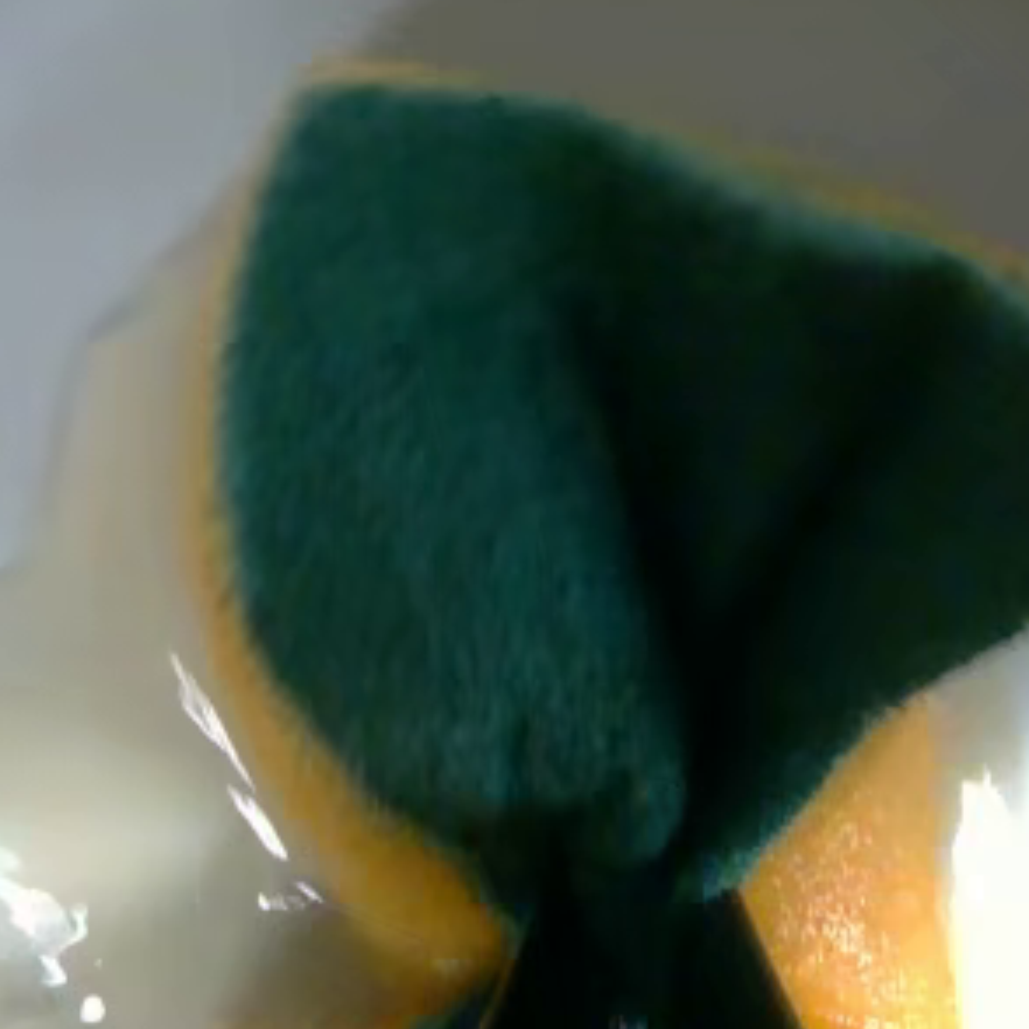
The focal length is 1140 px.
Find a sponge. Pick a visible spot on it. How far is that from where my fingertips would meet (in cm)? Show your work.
Where the fingertips would meet: at (640, 930), depth ~ 9.5 cm
Sponge: at (684, 453), depth ~ 10.6 cm
Forward = object depth - fingertip depth = 10.6 - 9.5 = 1.1 cm
Right of the fingertips ~ 0.4 cm
Down from the fingertips ~ -4.1 cm
Straight-line distance = sqrt(forward**2 + right**2 + down**2) = sqrt(1.1**2 + 0.4**2 + (-4.1)**2) = 4.3 cm
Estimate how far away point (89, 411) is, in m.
0.093
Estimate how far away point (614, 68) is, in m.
0.101
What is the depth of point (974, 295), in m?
0.113
